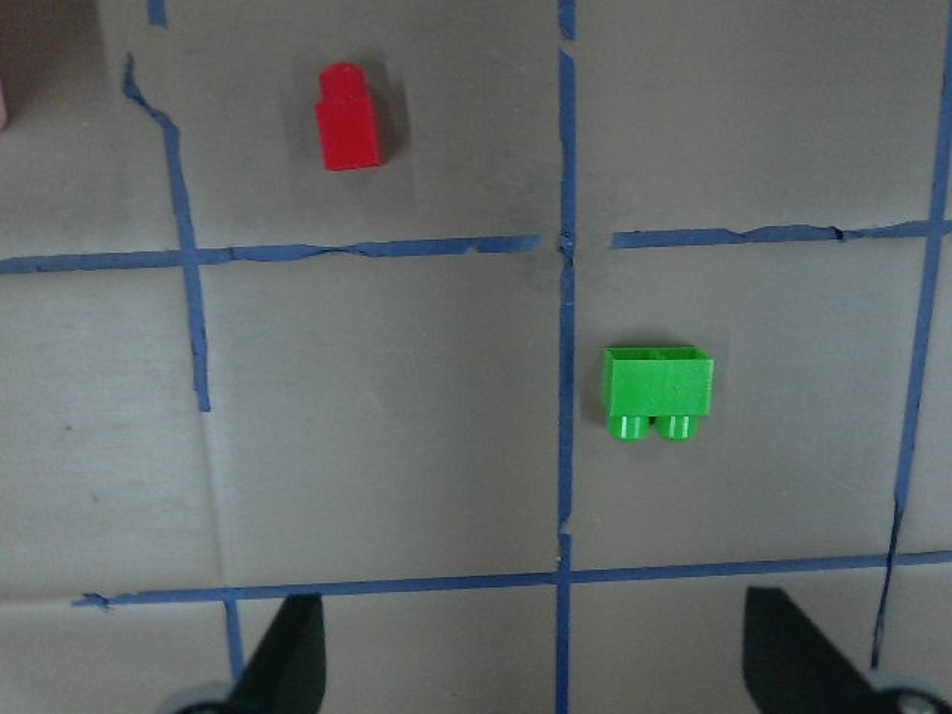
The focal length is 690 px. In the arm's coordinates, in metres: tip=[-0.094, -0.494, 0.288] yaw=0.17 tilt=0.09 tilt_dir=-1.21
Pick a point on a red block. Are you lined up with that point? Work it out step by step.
Red block: at (345, 107)
Going straight down, the gripper lands at: (490, 355)
Error right in the picture: about -0.079 m
Error up in the picture: about 0.150 m
Picture right, in the arm's axes = (cos(yaw), sin(yaw)) = (cos(0.17), sin(0.17)) = (0.986, 0.169)
Picture up, in the arm's axes = (-sin(yaw), cos(yaw)) = (-0.169, 0.986)
Move = error right * picture right + error up * picture up = -0.079 * (0.986, 0.169) + 0.150 * (-0.169, 0.986) = (-0.103, 0.135) m
Goal = tip + move = (-0.094, -0.494) + (-0.103, 0.135) = (-0.197, -0.359) m
Length of the move = sqrt((-0.103)^2 + 0.135^2) = 0.170 m
Lined up (within 0.02 m)? 0.170 >= 0.02, so no
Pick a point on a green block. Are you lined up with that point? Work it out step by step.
Green block: at (652, 386)
Going straight down, the gripper lands at: (490, 355)
Error right in the picture: about 0.099 m
Error up in the picture: about -0.015 m
Picture right, in the arm's axes = (cos(yaw), sin(yaw)) = (cos(0.17), sin(0.17)) = (0.986, 0.169)
Picture up, in the arm's axes = (-sin(yaw), cos(yaw)) = (-0.169, 0.986)
Move = error right * picture right + error up * picture up = 0.099 * (0.986, 0.169) + (-0.015) * (-0.169, 0.986) = (0.100, 0.002) m
Goal = tip + move = (-0.094, -0.494) + (0.100, 0.002) = (0.006, -0.492) m
Length of the move = sqrt(0.100^2 + 0.002^2) = 0.100 m
Lined up (within 0.02 m)? 0.100 >= 0.02, so no
